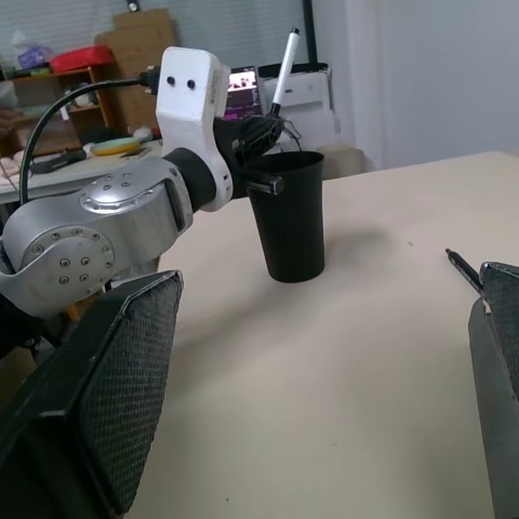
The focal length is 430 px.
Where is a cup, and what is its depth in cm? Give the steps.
Location: (289, 216)
Endpoints: (255, 217), (321, 217)
Span in pixels = 321 - 255 = 66 px
Actual span ≈ 6.1 cm
Distance = focal length · actual span / span in pixels = 430 · 6.1 / 66 = 39.7 cm
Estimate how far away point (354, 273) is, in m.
0.410
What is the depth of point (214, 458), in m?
0.243
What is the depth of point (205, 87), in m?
0.280
